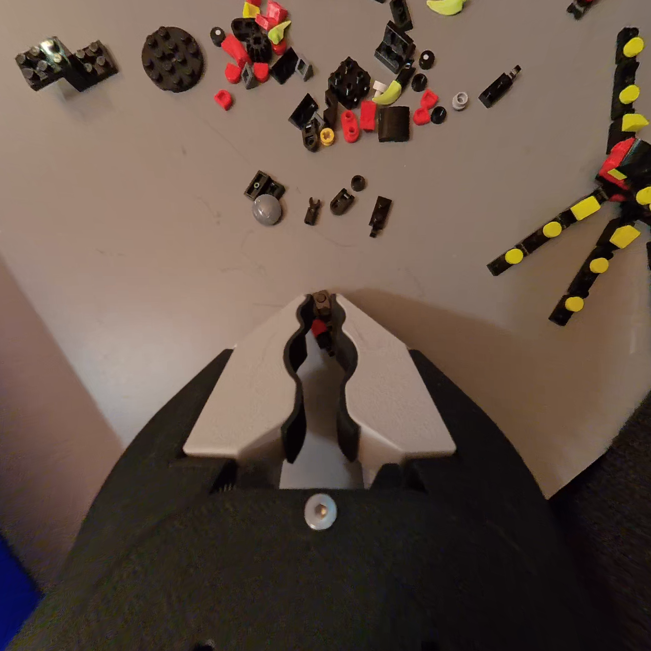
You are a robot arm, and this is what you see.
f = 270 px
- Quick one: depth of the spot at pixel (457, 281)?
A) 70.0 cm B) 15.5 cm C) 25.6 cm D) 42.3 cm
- B
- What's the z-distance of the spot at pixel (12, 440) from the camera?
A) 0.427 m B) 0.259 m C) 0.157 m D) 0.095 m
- C
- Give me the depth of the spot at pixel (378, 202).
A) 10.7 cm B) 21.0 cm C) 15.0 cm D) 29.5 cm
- C
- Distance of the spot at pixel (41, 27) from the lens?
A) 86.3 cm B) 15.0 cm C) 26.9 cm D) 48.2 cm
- B
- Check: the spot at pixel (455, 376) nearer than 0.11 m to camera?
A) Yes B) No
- B
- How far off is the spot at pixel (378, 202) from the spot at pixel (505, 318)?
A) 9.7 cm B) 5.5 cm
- A
